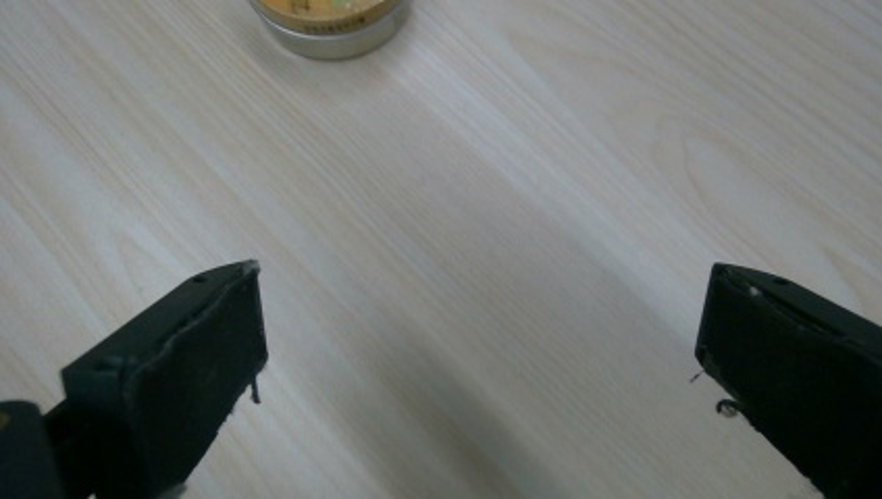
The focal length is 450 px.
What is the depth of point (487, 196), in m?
0.18
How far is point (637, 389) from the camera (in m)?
0.16
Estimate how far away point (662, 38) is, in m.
0.20
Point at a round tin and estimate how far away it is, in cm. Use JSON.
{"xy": [323, 28], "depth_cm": 17.7}
